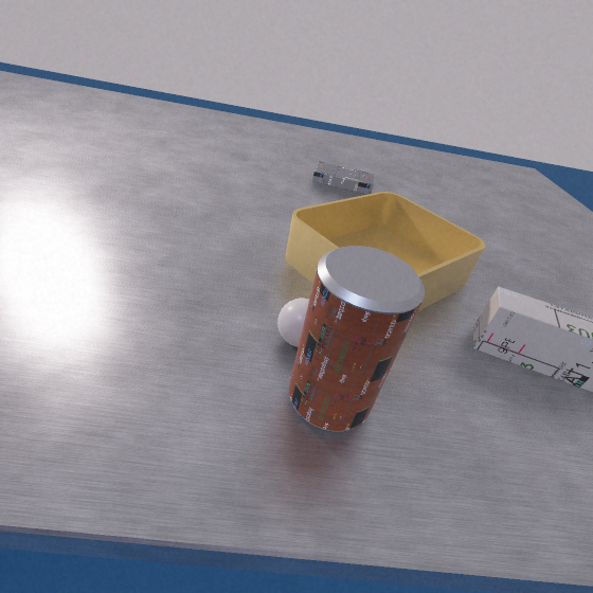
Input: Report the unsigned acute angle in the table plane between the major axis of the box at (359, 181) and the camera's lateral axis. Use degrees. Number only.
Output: 11
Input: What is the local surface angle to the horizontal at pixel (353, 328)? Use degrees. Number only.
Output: 90
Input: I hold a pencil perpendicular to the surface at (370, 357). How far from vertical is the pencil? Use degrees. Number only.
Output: 90
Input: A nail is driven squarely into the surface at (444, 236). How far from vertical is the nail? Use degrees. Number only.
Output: 90
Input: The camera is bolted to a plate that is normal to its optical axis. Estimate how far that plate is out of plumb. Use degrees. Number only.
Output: 37
